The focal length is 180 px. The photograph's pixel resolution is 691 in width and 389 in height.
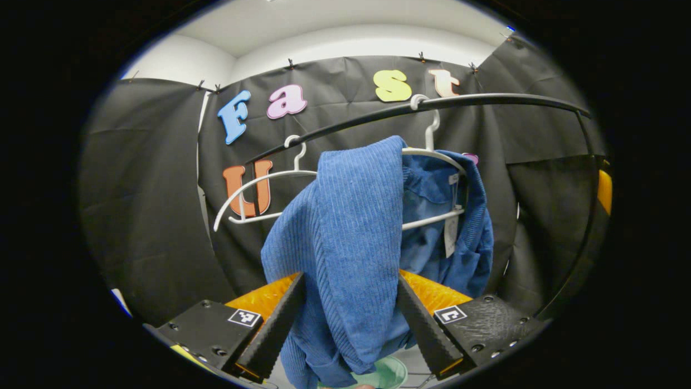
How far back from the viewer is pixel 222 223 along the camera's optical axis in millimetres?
785

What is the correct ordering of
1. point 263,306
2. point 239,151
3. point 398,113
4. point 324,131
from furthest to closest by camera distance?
point 239,151
point 324,131
point 398,113
point 263,306

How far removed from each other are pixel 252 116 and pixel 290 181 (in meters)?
0.458

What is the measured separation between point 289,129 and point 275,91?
0.972ft

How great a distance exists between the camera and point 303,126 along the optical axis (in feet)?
2.443

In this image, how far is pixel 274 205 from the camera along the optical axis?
0.762m

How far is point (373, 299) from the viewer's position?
11.0 centimetres

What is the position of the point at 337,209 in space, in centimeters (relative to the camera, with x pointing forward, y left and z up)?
(12.7, 0.5, -1.2)

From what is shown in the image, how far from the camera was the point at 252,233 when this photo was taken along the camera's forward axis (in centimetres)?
79.6

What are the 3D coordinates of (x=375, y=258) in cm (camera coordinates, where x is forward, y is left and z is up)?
(11.9, -2.2, -5.2)

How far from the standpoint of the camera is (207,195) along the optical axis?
2.464ft

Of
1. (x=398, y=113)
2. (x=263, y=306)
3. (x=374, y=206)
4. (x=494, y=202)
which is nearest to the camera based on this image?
(x=263, y=306)

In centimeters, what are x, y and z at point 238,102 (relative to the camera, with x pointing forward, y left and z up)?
(72.9, 58.9, 57.6)

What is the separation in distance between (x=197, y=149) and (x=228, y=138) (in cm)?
20.9

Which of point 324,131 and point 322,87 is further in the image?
point 322,87

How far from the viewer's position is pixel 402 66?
68.3cm

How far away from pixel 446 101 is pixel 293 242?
0.257 m

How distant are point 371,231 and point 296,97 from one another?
2.889ft

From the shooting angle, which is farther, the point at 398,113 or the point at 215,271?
the point at 215,271

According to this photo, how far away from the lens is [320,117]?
73.7 centimetres

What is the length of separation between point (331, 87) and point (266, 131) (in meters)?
0.400

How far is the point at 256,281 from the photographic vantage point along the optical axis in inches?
32.18

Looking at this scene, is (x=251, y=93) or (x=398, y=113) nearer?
(x=398, y=113)
